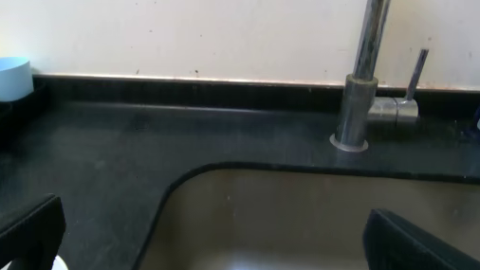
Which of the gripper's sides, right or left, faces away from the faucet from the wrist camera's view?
Left.
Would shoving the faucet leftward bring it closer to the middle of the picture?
Yes.
